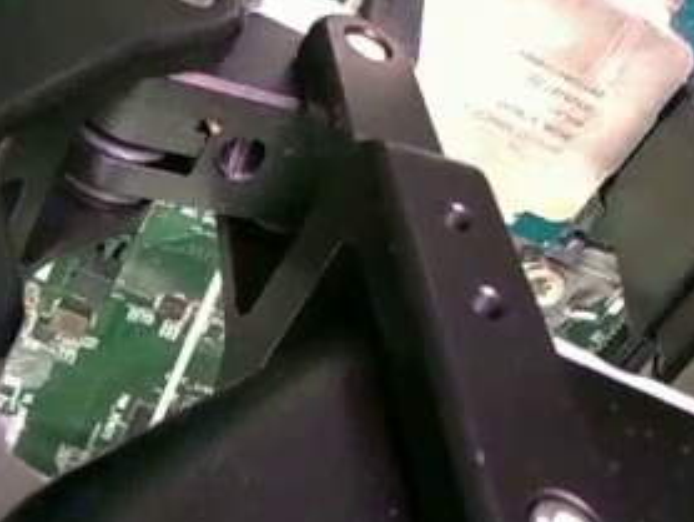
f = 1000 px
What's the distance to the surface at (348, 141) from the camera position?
3.7 in

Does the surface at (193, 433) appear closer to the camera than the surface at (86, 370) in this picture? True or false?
true

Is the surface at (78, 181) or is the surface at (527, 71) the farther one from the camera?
the surface at (527, 71)

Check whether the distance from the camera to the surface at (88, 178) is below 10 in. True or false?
true

